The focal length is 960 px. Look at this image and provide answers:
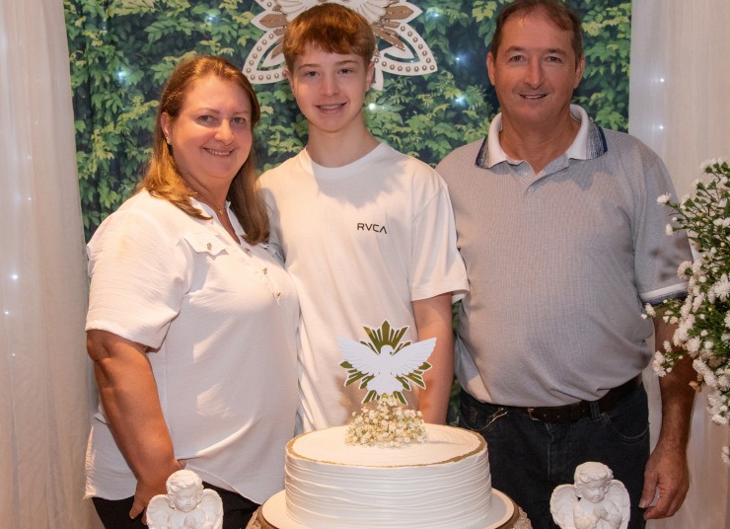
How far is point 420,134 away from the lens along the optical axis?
3.20 m

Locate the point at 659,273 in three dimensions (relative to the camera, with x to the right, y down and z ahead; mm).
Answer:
(765, 25, 2482)

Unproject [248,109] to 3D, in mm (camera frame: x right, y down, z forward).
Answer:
(-297, -394, 2435)

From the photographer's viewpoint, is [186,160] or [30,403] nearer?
[186,160]

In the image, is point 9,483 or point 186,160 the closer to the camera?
point 186,160

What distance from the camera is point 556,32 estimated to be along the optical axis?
2.56 meters

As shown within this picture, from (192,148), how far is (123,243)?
33cm

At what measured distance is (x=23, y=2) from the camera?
9.63ft

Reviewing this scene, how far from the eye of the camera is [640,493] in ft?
8.24

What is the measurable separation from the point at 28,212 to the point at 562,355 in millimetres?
1666

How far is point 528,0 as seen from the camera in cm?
261

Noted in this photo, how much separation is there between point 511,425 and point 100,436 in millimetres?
1046

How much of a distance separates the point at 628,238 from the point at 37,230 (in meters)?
1.76

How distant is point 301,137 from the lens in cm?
324

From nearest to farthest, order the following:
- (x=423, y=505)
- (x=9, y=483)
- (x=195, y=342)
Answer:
(x=423, y=505), (x=195, y=342), (x=9, y=483)

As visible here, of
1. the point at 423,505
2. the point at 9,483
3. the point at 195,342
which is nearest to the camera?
the point at 423,505

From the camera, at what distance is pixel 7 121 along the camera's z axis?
9.52 feet

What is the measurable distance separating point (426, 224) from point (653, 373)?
101 centimetres

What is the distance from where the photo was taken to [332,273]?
2451mm

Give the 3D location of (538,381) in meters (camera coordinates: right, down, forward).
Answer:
(0.45, 0.30, 2.46)

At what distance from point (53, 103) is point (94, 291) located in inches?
42.7

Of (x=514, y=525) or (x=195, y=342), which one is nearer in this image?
(x=514, y=525)

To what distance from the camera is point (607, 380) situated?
247cm
